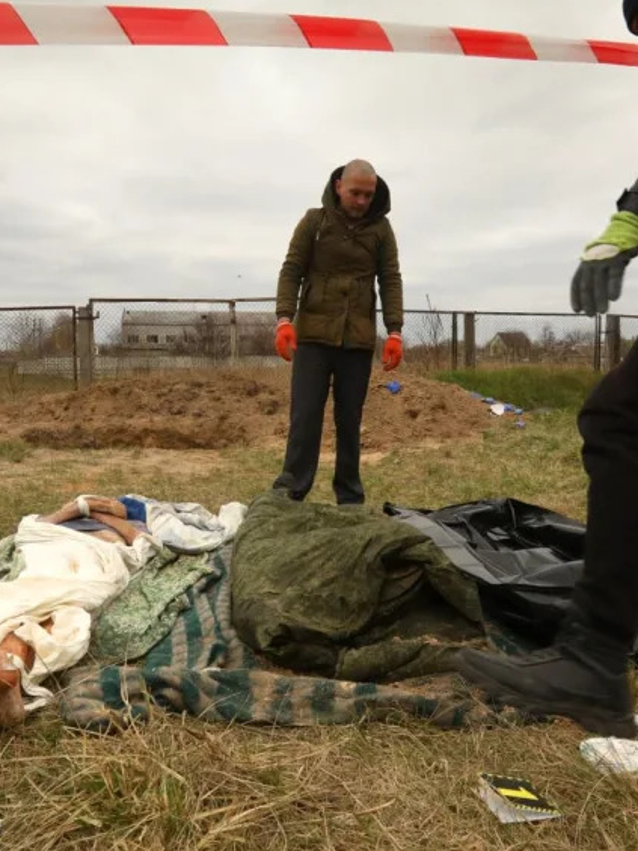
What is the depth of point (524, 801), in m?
1.235
